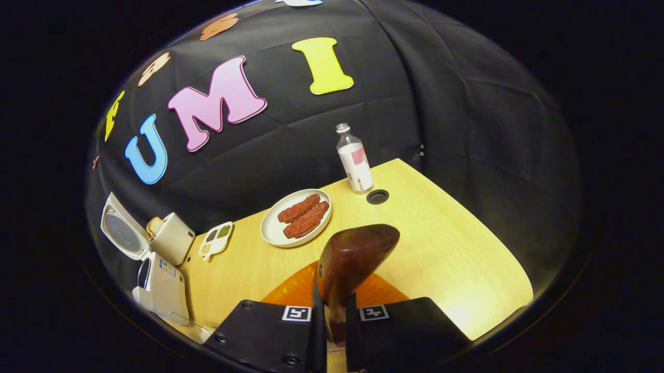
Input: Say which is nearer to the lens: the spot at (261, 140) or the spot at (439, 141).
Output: The spot at (261, 140) is closest.
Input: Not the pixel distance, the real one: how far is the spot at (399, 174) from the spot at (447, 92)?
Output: About 18.5in apart.
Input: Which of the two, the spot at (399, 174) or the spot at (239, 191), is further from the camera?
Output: That's the spot at (239, 191).
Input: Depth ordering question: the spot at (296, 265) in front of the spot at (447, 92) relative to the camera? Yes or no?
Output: Yes
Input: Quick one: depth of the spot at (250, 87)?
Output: Depth: 16.2in.
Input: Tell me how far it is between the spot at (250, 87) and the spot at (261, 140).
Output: I get 9.3in.
